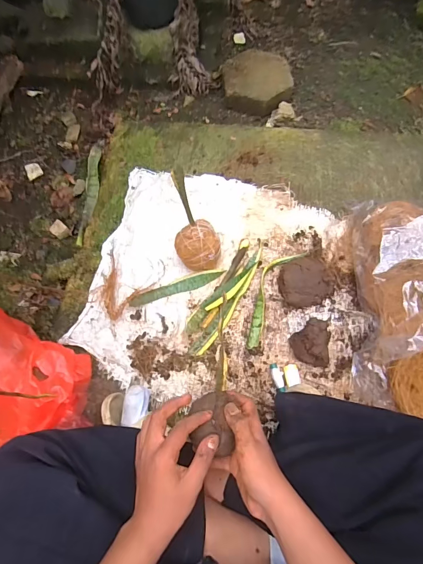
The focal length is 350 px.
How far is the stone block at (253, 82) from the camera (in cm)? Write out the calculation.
Edges: (222, 82), (293, 82)
Real size ~ 20.6 cm
Apparent size = 293 - 222 = 71 px
Depth = focal length * real size / apparent size = 350 * 20.6 / 71 = 101.5 cm
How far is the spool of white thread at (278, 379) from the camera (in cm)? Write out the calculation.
Edges: (274, 363), (281, 391)
Real size ~ 5.5 cm
Apparent size = sqrt((281 - 274)**2 + (391 - 363)**2) = 29 px
Depth = focal length * real size / apparent size = 350 * 5.5 / 29 = 66.4 cm
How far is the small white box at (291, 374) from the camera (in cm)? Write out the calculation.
Edges: (289, 363), (294, 386)
Real size ~ 4.3 cm
Apparent size = sqrt((294 - 289)**2 + (386 - 363)**2) = 24 px
Depth = focal length * real size / apparent size = 350 * 4.3 / 24 = 62.7 cm
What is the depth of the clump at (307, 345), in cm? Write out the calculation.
Edges: (314, 317), (314, 367)
Real size ~ 9.6 cm
Apparent size = 367 - 317 = 50 px
Depth = focal length * real size / apparent size = 350 * 9.6 / 50 = 67.2 cm
